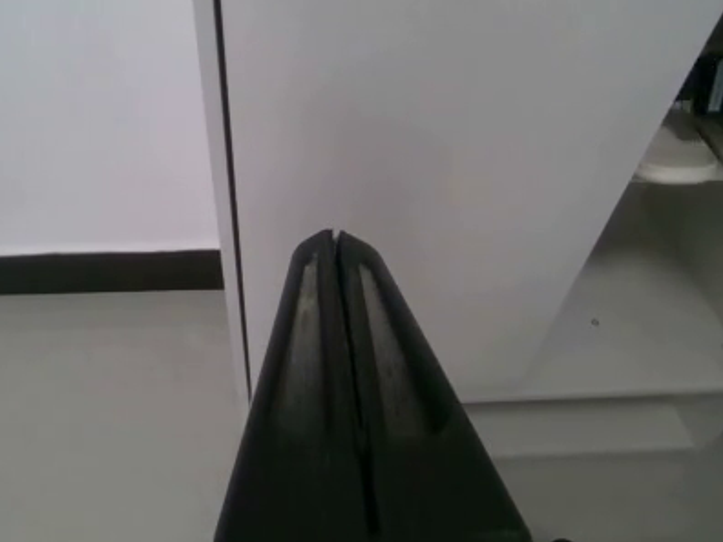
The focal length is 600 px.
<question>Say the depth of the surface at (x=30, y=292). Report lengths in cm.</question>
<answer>about 56.7 centimeters</answer>
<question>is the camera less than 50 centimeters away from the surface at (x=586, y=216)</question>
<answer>yes</answer>
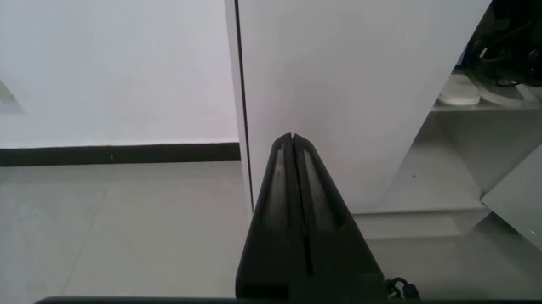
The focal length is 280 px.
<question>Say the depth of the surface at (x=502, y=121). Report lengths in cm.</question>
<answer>about 41.5 centimeters</answer>
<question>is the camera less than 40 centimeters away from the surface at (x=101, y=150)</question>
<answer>no</answer>
